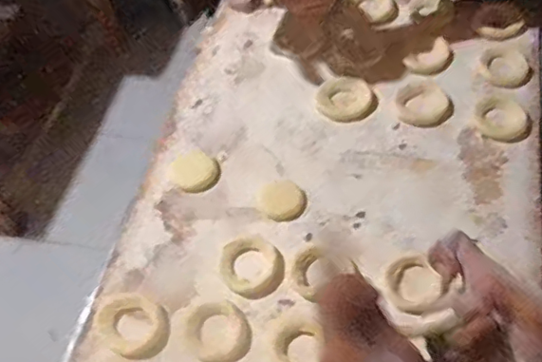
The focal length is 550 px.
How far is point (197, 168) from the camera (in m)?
0.590
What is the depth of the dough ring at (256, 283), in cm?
53.8
